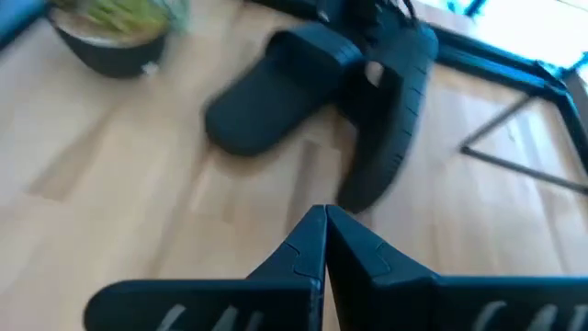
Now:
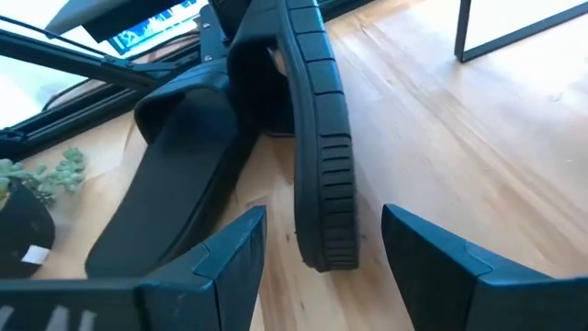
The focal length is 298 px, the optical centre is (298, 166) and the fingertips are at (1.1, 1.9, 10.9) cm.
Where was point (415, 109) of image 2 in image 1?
[423, 161]
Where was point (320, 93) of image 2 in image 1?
[404, 134]
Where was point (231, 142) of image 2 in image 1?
[317, 100]
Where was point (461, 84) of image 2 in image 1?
[452, 164]
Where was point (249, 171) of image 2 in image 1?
[312, 120]
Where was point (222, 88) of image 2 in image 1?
[343, 67]
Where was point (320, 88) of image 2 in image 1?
[405, 128]
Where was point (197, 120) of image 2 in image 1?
[304, 64]
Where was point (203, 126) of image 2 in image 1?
[305, 72]
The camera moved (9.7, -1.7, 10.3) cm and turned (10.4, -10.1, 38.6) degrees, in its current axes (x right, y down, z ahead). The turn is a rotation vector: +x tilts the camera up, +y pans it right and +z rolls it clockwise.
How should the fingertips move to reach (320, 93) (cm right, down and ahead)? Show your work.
Match in image 1: (404, 134)
Lens distortion: small
Corrected for the turn = (404, 134) rotated by (-10.4, 10.1, -38.6) degrees = (431, 104)
Disparity in x = 431 - 320 = 111 px
Pixels from centre = 431 - 298 = 133 px
Depth = (focal length * move right - pixels from centre * move ahead) / disparity = (298 * 9.7 - 133 * 10.3) / 111 = (2890.6 - 1369.9) / 111 = 1520.7 / 111 = 13.7 cm
Right of the camera = (x - centre x) * depth / focal length = (320 - 298) * 13.7 / 298 = 1.0 cm
Down from the camera = (y - centre y) * depth / focal length = (93 - 166) * 13.7 / 298 = -3.4 cm
Offset = (right, down, depth) - fingertips = (1.0, -3.4, 13.7) - (1.1, 1.9, 10.9) = (-0.1, -5.3, 2.8) cm
Between the fingers? no
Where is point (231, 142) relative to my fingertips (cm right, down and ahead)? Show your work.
Match in image 1: (317, 100)
Lens distortion: small
Corrected for the turn = (317, 100) rotated by (-10.4, 10.1, -38.6) degrees = (338, 136)
Disparity in x = 338 - 231 = 107 px
Pixels from centre = 338 - 298 = 40 px
Depth = (focal length * move right - pixels from centre * move ahead) / disparity = (298 * 9.7 - 40 * 10.3) / 107 = (2890.6 - 412) / 107 = 2478.6 / 107 = 23.2 cm
Right of the camera = (x - centre x) * depth / focal length = (231 - 298) * 23.2 / 298 = -5.2 cm
Down from the camera = (y - centre y) * depth / focal length = (142 - 166) * 23.2 / 298 = -1.9 cm
Offset = (right, down, depth) - fingertips = (-5.2, -1.9, 23.2) - (1.1, 1.9, 10.9) = (-6.3, -3.8, 12.3) cm
Between the fingers? no
